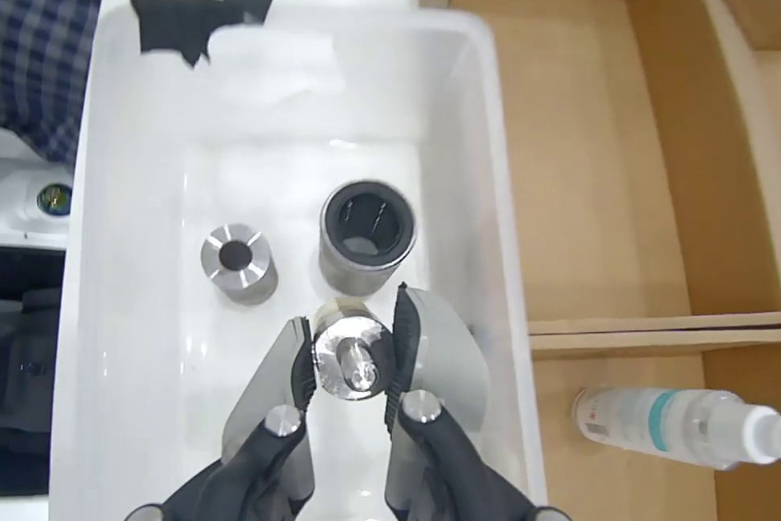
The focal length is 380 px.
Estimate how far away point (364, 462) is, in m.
0.248
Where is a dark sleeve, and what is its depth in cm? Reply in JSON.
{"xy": [369, 236], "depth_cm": 23.3}
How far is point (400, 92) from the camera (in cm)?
23.4
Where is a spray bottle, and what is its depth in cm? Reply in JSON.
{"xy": [675, 425], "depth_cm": 18.5}
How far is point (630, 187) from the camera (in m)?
0.295
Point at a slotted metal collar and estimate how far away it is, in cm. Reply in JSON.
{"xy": [237, 260], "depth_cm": 21.0}
